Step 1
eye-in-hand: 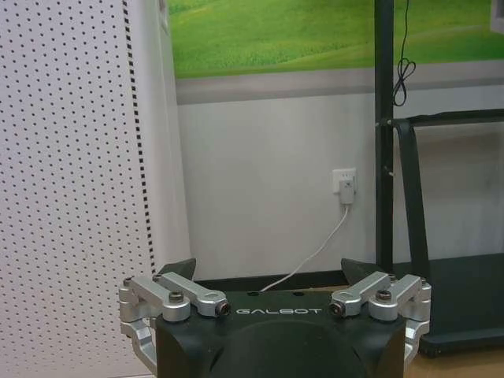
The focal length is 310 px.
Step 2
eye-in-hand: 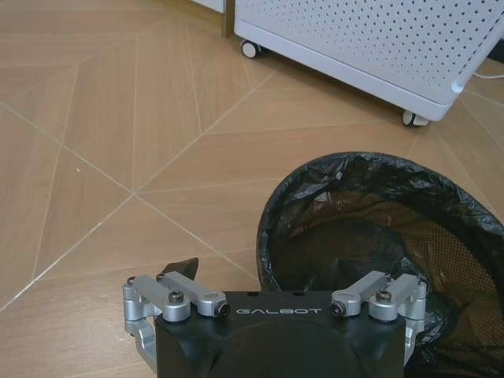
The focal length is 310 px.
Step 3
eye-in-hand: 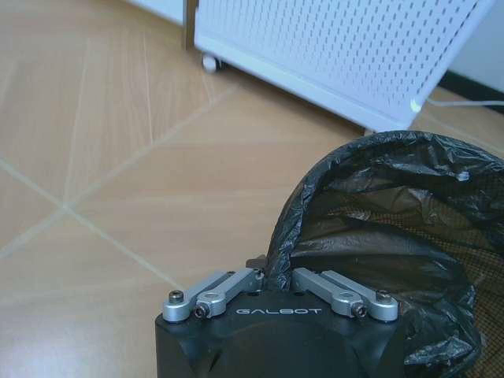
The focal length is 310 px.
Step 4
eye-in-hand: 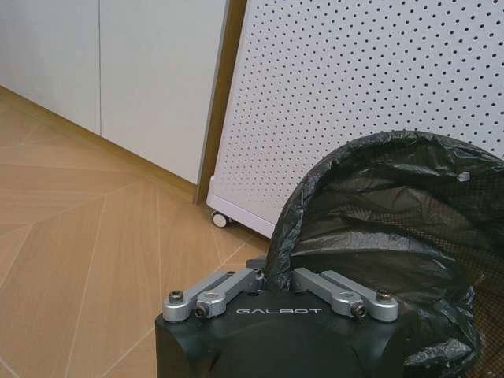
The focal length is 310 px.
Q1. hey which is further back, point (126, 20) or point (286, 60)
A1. point (126, 20)

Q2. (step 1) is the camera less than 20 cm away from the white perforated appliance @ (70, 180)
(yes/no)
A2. no

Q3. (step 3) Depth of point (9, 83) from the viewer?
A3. 68.5 cm

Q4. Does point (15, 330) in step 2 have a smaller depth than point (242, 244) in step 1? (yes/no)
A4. yes

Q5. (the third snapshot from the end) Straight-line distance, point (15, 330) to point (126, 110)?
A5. 49.1 cm

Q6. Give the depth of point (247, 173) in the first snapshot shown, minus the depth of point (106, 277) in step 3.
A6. 65.0 cm

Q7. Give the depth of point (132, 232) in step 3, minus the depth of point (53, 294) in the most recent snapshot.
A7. -8.9 cm

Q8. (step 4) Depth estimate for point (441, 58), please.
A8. 49.9 cm

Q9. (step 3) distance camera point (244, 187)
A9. 60.9 cm

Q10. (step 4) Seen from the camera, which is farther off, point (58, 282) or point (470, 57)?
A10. point (58, 282)

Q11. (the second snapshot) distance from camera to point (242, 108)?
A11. 76.8 cm

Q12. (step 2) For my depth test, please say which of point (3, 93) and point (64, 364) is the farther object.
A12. point (3, 93)

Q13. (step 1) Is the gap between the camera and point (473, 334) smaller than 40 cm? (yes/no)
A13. no

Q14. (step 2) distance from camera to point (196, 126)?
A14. 72.1 cm

